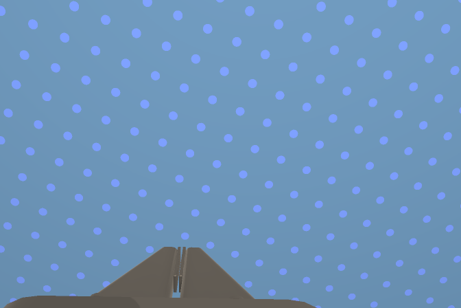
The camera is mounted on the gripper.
1. Align with pixel (151, 239): left or right?
left
2. Estimate the camera's range to pixel (226, 233). Report lengths in millimetres.
274
3. How much do the fingers need to go left or right to get in line with pixel (226, 233)? Report lengths in millimetres. Positive means right.
19
4. what in-plane offset gets the end effector aligned with pixel (437, 42) in the wrist cam view
Report lengths in millimetres. Positive means right and down.
137, -68
5. What is the depth gap between the gripper fingertips and pixel (151, 239), along the approach direction only? Report lengths in millimetres.
104
6. How much approach distance remains between the fingertips and pixel (437, 42)? Report lengths in millimetres.
109
